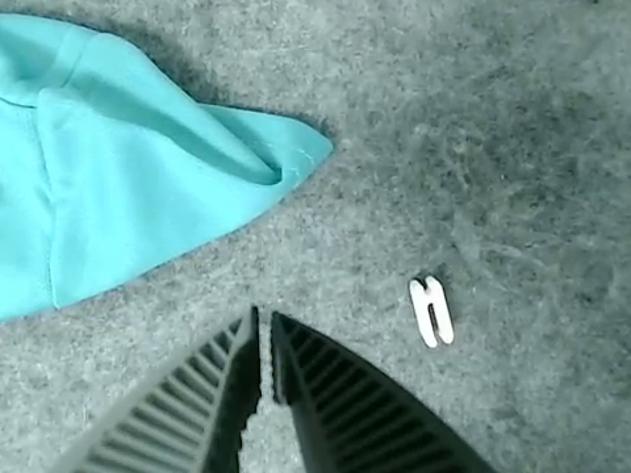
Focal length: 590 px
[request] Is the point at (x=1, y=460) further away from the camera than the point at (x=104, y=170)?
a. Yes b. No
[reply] a.
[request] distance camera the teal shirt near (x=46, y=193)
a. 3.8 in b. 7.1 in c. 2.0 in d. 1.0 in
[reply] b.
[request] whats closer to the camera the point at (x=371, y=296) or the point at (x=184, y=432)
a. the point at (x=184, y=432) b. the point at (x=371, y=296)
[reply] a.
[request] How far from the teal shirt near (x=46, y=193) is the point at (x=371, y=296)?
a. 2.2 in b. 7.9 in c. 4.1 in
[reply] c.
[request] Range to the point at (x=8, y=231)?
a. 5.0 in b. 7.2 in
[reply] b.
